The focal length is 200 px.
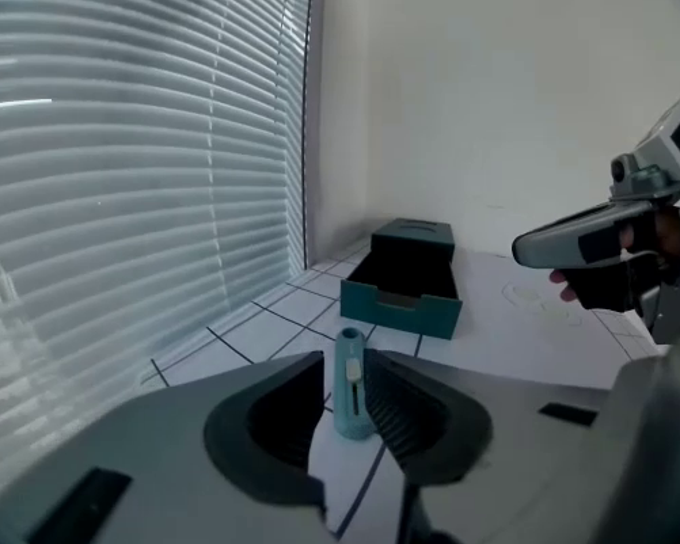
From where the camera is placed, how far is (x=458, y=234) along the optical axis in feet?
1.63

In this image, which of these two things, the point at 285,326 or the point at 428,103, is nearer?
the point at 285,326

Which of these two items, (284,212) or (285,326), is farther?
(284,212)

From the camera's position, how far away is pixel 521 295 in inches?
11.03

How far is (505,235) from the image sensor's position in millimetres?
441

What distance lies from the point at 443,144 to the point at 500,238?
287 millimetres

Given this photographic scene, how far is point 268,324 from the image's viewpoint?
22.1 centimetres

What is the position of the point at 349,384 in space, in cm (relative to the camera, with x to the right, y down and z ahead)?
(0.7, 8.3, 14.2)

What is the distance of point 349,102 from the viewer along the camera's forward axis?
0.40 metres

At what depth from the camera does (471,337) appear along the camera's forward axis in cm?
20.4

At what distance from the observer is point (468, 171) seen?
1.422 feet

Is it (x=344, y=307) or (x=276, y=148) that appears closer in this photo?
(x=344, y=307)

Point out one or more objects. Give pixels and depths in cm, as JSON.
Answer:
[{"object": "knife", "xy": [350, 385], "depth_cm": 14.1}]

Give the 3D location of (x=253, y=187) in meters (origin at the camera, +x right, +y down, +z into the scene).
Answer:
(-0.131, -0.125, 0.279)

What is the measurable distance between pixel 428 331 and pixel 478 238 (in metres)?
0.41

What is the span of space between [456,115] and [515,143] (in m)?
0.17

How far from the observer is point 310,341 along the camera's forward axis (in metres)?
0.20

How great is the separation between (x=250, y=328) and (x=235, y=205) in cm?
16.9
